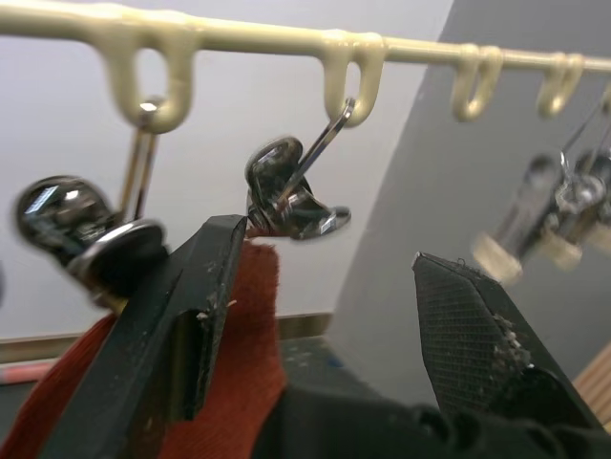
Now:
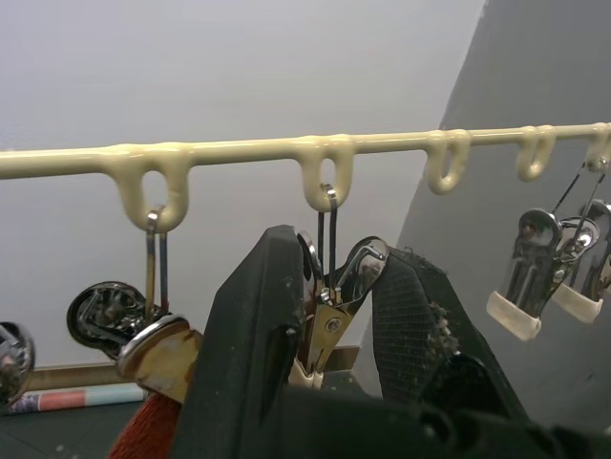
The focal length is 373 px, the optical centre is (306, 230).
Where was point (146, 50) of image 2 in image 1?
hidden
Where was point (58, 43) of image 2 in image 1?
out of view
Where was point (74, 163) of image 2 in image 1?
moved
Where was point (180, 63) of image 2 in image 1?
hidden
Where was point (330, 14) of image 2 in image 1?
out of view
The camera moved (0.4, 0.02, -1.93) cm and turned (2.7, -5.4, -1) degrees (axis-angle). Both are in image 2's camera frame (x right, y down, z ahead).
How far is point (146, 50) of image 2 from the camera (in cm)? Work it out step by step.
Match in image 1: hidden, so can't triangulate
Estimated depth ≈ 59.4 cm
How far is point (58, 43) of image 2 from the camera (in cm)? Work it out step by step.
Match in image 1: out of view, so can't triangulate
Estimated depth ≈ 55.5 cm
